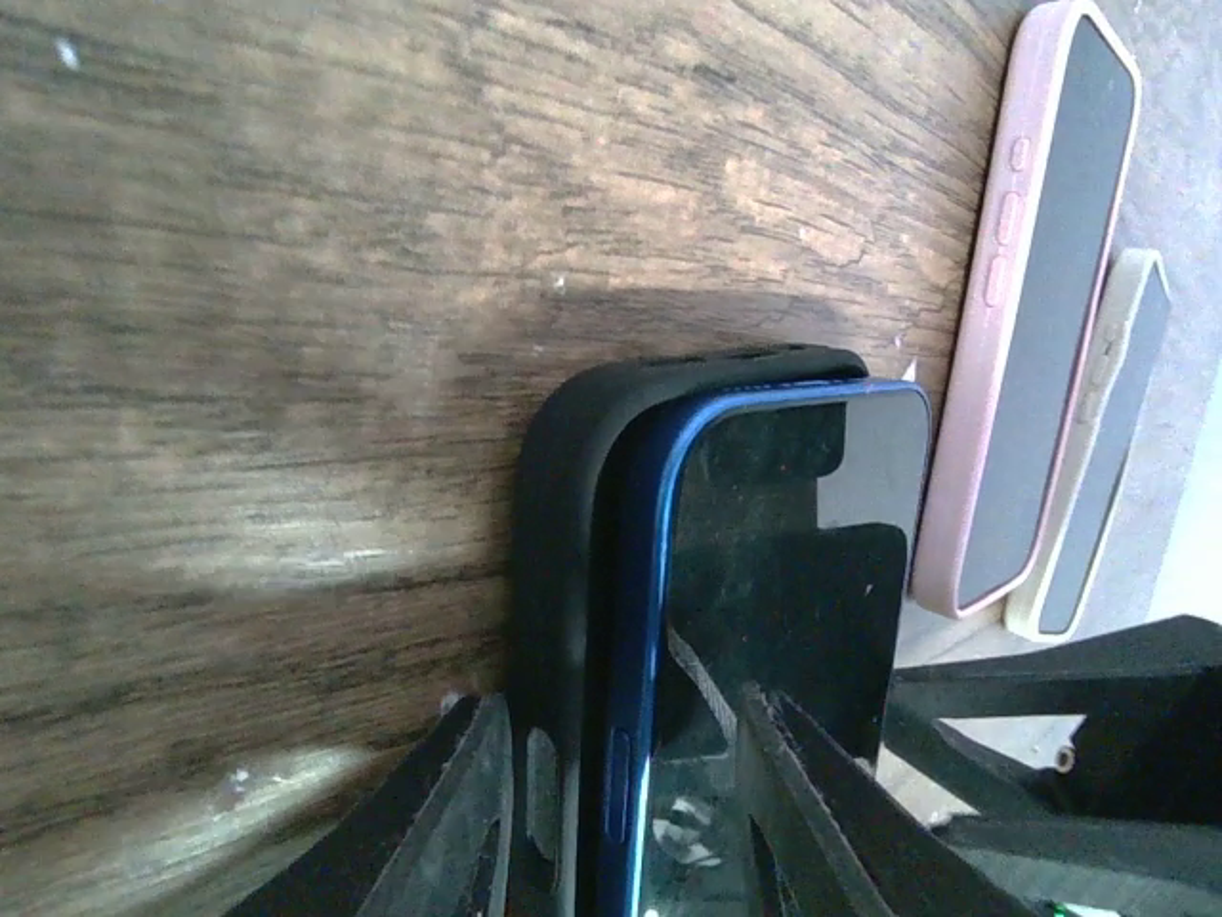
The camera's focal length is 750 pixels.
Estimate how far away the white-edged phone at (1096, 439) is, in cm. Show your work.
Physical span ≈ 14.8 cm
Opposite edges: (1035, 638), (1155, 253)
Span in pixels = √((1155 - 1035)² + (638 - 253)²) = 403 px
Depth = focal length · physical span / span in pixels = 750 · 14.8 / 403 = 27.5 cm
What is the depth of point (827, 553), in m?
0.113
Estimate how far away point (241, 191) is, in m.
0.063
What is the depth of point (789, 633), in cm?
10.9
